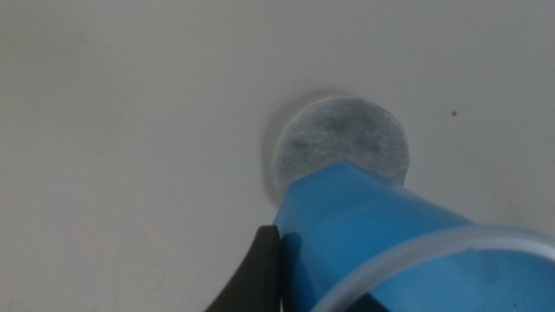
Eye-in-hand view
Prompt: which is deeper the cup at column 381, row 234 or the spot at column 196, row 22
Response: The spot at column 196, row 22.

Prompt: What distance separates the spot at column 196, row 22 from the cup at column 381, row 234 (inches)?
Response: About 6.0 in.

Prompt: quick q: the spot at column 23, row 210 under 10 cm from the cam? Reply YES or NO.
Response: NO.

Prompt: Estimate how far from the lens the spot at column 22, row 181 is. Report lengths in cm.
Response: About 21.6 cm.

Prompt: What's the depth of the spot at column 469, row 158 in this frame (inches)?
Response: About 10.0 in.

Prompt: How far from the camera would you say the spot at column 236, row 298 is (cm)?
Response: About 7.8 cm.

